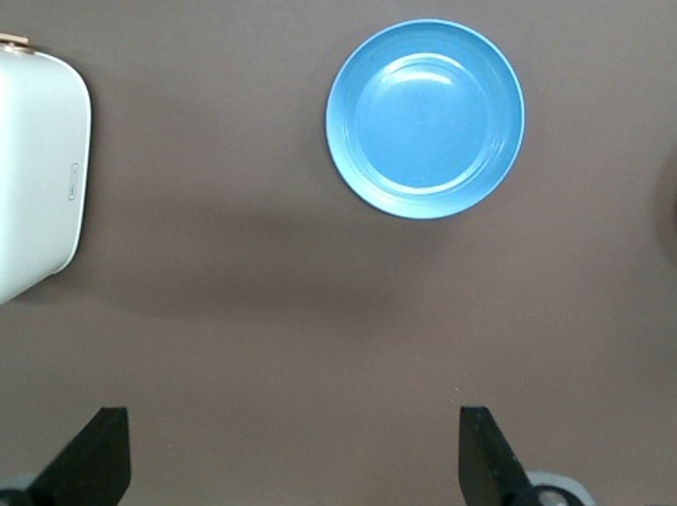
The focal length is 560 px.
Query: To reach the white toaster from the image centre, should the gripper move away from or towards the image's left edge?
Result: Towards
Query: On a round trip from its current spot to the white toaster and back, does the gripper's outbound leg head left in the camera view?
Result: Yes
